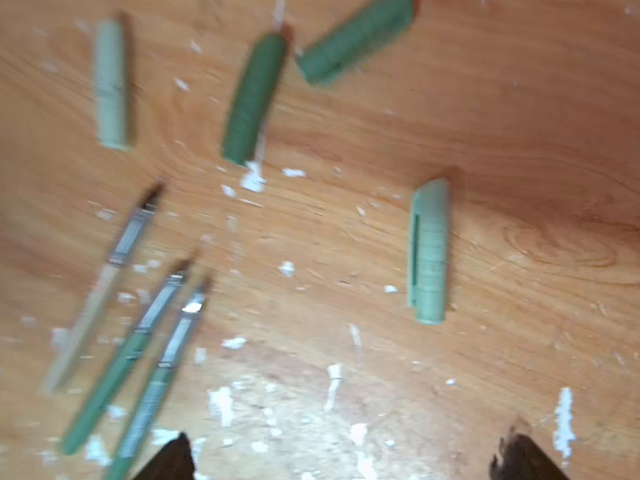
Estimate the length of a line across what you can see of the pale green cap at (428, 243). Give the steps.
Actual span ≈ 5.7 cm
Endpoints: (425, 323), (431, 181)
Span in the image = sqrt((431 - 425)^2 + (323 - 181)^2) = 142 px
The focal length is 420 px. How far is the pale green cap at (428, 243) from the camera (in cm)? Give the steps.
Depth = focal length * actual span / span in the image = 420 * 5.7 / 142 = 16.9 cm
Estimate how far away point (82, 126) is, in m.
0.223
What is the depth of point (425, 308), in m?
0.180
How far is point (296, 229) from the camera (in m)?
0.202
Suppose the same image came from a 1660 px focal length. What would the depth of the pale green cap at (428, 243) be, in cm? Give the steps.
Depth = focal length * actual span / span in the image = 1660 * 5.7 / 142 = 66.6 cm
